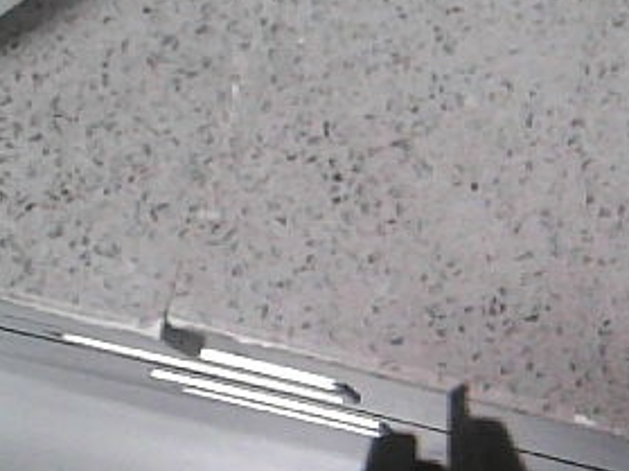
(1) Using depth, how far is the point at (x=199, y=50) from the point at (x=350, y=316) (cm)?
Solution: 7.5 cm
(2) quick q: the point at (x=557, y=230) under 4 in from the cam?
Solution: no
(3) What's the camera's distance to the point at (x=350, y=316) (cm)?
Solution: 24.9 cm
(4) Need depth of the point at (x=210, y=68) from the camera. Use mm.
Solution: 269 mm
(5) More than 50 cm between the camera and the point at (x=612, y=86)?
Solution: no
